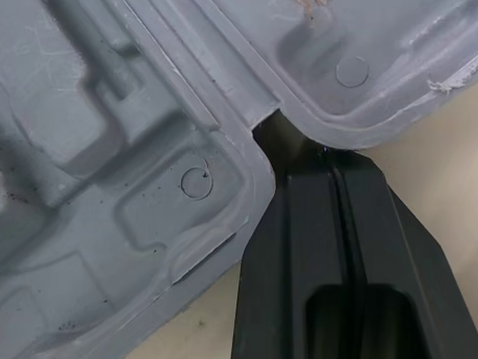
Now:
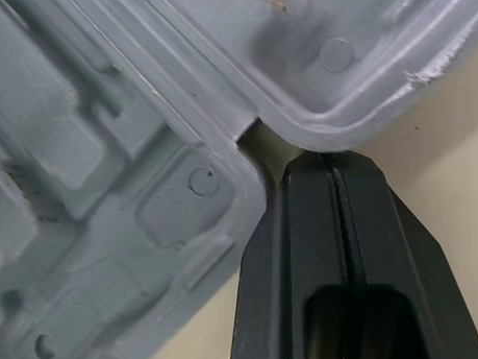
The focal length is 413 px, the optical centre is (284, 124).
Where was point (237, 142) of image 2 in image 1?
moved
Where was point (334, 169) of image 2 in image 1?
on the gripper
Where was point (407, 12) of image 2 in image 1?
moved
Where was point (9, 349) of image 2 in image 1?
out of view
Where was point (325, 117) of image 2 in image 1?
moved
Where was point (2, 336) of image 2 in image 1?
out of view
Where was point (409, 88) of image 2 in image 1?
moved
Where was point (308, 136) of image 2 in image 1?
moved
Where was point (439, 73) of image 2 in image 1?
moved
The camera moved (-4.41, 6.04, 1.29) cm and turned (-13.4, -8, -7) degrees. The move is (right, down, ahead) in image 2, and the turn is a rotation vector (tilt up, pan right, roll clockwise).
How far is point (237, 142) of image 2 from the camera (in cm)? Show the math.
In image 1: it moved, so can't triangulate
Depth ≈ 8.8 cm
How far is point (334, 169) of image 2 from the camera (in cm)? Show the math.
In image 1: it moves with the camera, so can't triangulate
Depth ≈ 8.4 cm
